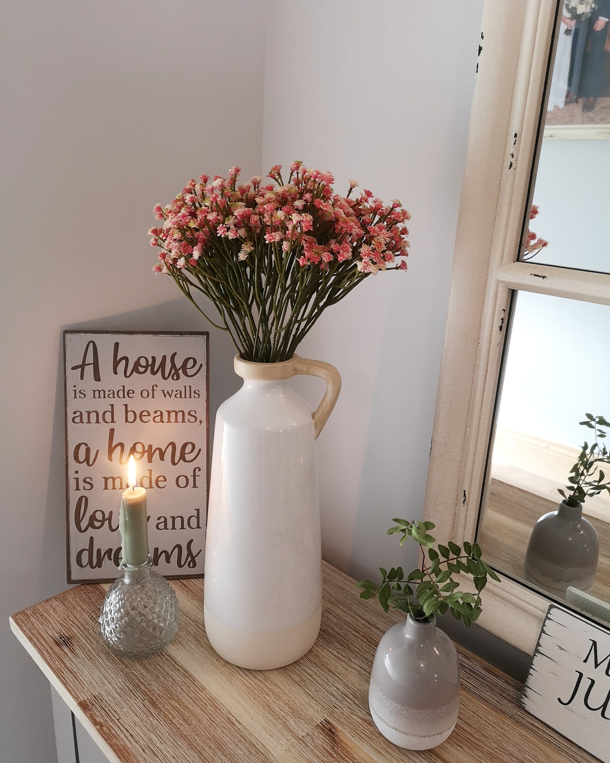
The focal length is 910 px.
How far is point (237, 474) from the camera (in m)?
0.88
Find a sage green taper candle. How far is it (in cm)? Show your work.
Position in the image: (133, 521)
Edges: (132, 455), (135, 566)
Span in the image = √((135 - 132)² + (566 - 455)²) = 111 px
Real span ≈ 11.2 cm
Depth = focal length · real span / span in the image = 910 · 11.2 / 111 = 91.8 cm
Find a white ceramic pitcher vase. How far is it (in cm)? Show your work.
Position in the image: (265, 518)
Edges: (256, 667), (277, 364)
Span in the image = √((277 - 256)² + (667 - 364)²) = 304 px
Real span ≈ 29.8 cm
Depth = focal length · real span / span in the image = 910 · 29.8 / 304 = 89.2 cm
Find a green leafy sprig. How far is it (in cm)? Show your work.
Position in the image: (431, 578)
Edges: (356, 583), (498, 580)
Span in the image = √((498 - 356)² + (583 - 580)²) = 142 px
Real span ≈ 13.0 cm
Depth = focal length · real span / span in the image = 910 · 13.0 / 142 = 83.3 cm
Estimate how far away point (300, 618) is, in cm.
92.2
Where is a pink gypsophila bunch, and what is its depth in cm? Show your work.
Position in the image: (275, 251)
Edges: (155, 265), (407, 240)
Span in the image = √((407 - 155)² + (265 - 240)²) = 253 px
Real span ≈ 23.2 cm
Depth = focal length · real span / span in the image = 910 · 23.2 / 253 = 83.4 cm
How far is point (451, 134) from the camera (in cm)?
94.8
